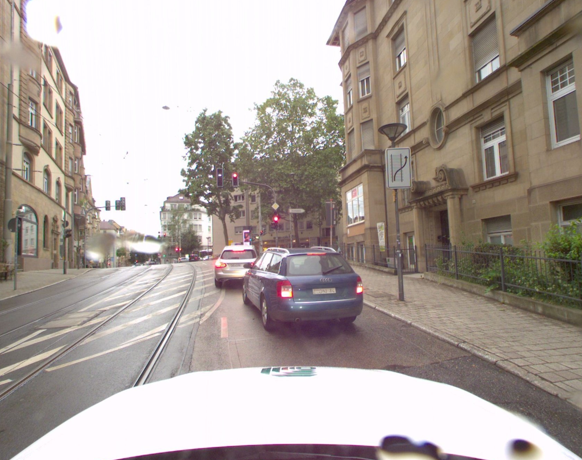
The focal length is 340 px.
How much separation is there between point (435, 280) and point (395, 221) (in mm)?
6822

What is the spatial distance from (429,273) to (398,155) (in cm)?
483

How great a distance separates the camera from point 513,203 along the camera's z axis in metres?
10.4

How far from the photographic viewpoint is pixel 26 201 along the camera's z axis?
837 inches

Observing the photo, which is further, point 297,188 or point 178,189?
point 178,189

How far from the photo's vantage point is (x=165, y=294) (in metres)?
10.5

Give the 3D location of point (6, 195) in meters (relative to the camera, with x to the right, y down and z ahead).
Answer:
(-15.18, -1.81, 17.70)

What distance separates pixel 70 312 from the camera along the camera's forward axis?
818 cm

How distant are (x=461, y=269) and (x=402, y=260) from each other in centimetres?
654

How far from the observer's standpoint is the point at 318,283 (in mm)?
5517

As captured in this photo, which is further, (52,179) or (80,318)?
(52,179)

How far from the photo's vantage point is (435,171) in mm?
14104

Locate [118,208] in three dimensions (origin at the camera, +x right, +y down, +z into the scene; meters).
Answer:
(-16.64, -2.00, 32.17)

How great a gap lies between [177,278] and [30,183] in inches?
574

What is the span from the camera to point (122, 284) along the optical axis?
14175 mm

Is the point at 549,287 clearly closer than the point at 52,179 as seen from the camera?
Yes

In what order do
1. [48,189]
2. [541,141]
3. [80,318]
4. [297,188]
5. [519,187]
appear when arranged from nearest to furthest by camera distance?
1. [80,318]
2. [541,141]
3. [519,187]
4. [48,189]
5. [297,188]

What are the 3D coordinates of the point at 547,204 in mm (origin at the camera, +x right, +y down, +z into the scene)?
(6124, -600, 8214)

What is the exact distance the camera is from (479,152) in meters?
11.9

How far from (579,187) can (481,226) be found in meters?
4.20

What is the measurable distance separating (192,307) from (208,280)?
19.0ft

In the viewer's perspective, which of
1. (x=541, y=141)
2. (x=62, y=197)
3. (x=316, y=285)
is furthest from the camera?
(x=62, y=197)

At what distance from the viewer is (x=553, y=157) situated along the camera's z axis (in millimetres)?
8103
